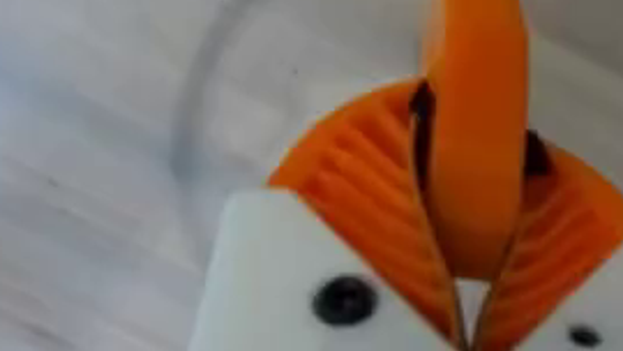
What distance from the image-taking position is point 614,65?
11.26 inches

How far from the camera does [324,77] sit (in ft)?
1.00

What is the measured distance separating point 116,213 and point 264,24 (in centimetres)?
9.5

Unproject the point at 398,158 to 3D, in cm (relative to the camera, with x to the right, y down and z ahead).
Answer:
(1.8, -0.4, 17.9)

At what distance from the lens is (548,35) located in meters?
0.29

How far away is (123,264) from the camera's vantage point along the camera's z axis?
0.35 metres

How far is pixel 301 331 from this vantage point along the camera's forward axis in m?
0.14

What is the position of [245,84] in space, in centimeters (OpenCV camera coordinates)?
(-2.3, -3.3, 31.2)

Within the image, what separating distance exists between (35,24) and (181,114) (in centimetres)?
5.9

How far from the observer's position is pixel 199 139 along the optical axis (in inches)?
12.71

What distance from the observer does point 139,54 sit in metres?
0.31

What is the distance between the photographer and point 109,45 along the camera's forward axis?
31.5 centimetres

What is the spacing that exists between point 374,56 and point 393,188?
13.3cm

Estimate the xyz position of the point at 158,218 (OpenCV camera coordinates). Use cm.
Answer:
(-5.6, 1.5, 33.8)

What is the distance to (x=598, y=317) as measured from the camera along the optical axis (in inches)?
5.70

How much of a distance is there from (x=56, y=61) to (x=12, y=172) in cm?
4.8
